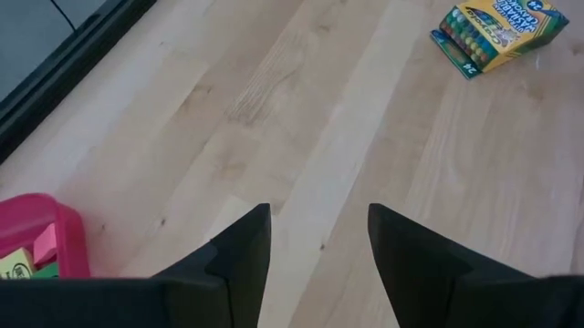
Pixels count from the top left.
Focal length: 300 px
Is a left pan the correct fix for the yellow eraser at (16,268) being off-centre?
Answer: yes
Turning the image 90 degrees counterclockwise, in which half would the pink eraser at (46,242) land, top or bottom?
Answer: bottom
